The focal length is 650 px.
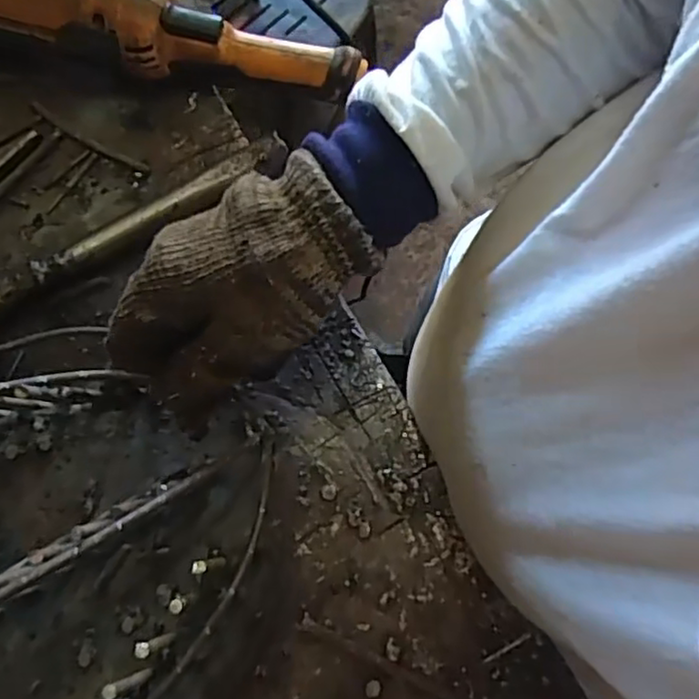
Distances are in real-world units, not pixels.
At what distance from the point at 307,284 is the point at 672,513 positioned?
0.537ft

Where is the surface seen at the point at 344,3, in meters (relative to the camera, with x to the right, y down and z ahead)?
(-0.008, -0.540, 0.971)

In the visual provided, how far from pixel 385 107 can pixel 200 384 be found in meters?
0.154

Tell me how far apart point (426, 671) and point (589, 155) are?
0.926 ft

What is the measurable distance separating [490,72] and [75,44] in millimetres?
265

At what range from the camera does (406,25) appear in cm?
145.9

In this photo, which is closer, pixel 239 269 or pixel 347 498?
pixel 239 269

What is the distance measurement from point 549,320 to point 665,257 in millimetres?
57

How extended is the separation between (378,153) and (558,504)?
16.4 centimetres

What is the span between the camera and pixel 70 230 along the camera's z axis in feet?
1.355

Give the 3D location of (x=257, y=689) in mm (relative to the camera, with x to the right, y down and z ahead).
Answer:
(-50, 177, 361)

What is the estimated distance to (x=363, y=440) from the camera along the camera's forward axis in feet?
1.288

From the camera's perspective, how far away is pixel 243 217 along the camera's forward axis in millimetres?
290

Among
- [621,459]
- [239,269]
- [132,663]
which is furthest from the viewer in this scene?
[132,663]

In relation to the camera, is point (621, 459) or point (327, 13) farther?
point (327, 13)

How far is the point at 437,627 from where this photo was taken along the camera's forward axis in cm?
37.5

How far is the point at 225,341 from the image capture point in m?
0.297

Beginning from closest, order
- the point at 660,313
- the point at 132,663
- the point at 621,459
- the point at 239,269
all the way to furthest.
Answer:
the point at 660,313
the point at 621,459
the point at 239,269
the point at 132,663

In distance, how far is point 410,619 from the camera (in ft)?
1.229

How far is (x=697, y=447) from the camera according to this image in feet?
0.693

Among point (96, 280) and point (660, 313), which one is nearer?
point (660, 313)

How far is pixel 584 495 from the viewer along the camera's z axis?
251mm

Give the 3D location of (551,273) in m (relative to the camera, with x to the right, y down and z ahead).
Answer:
(0.082, -0.032, 0.269)
